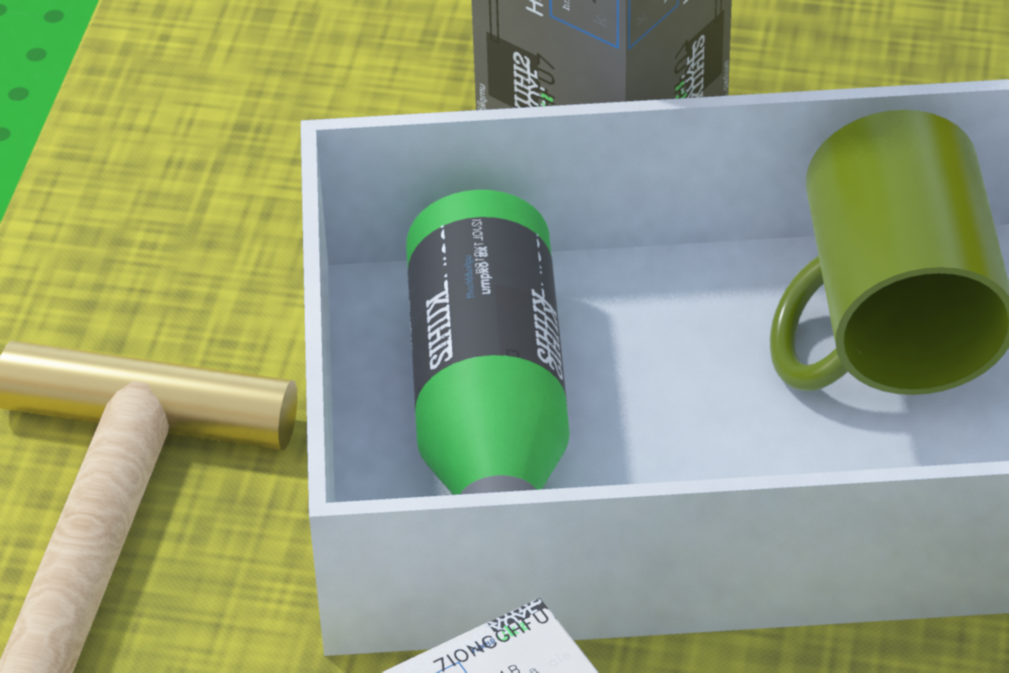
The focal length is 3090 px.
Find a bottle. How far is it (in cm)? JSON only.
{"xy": [485, 343], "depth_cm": 111.4}
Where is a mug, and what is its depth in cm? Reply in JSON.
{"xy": [886, 232], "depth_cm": 111.3}
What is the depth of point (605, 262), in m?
1.22
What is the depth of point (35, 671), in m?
1.06
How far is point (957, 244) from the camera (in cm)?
110.6
